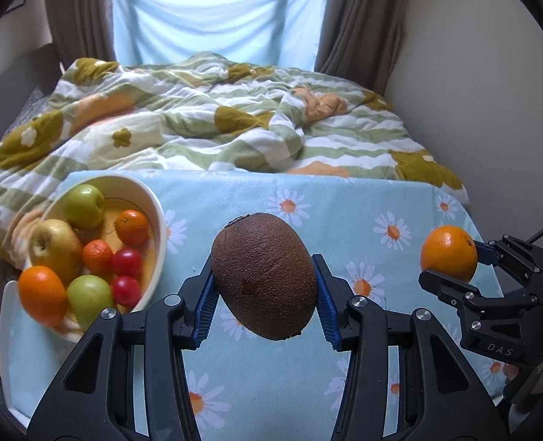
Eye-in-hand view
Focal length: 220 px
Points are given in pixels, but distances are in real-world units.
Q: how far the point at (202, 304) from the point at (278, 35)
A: about 1.473m
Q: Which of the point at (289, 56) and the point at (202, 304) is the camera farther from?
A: the point at (289, 56)
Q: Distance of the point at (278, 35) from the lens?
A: about 1.010m
